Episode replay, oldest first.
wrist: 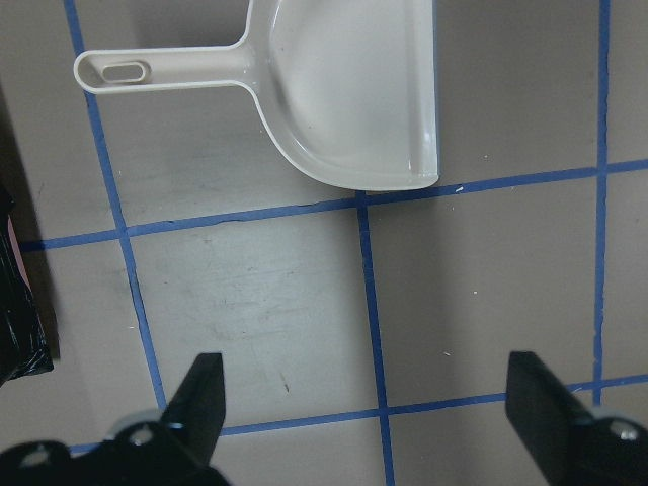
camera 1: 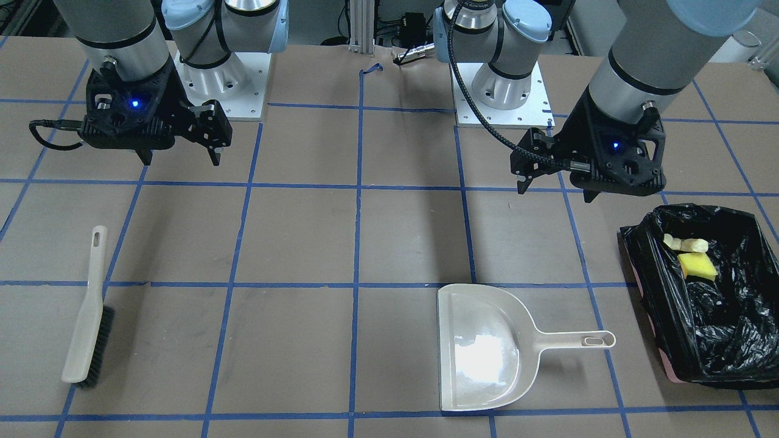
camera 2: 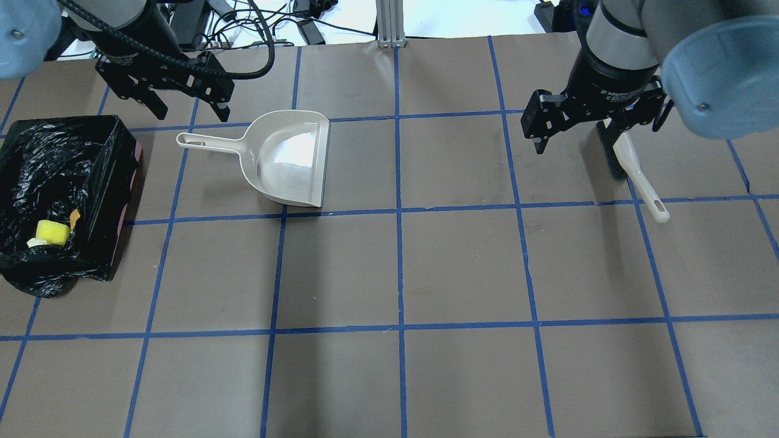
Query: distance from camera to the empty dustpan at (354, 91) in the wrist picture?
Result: about 43.9 centimetres
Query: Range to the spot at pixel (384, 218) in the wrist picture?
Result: about 47.4 centimetres
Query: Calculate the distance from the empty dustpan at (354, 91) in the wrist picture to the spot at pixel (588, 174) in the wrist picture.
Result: about 24.6 centimetres
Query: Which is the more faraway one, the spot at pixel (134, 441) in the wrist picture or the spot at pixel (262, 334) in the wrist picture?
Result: the spot at pixel (262, 334) in the wrist picture
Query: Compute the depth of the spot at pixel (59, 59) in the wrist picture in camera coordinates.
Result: about 43.0 centimetres
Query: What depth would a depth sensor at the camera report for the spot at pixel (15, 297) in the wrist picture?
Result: about 45.1 centimetres
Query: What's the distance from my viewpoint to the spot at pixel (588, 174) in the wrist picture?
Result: about 46.8 centimetres
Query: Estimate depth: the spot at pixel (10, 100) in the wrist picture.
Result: about 43.8 centimetres
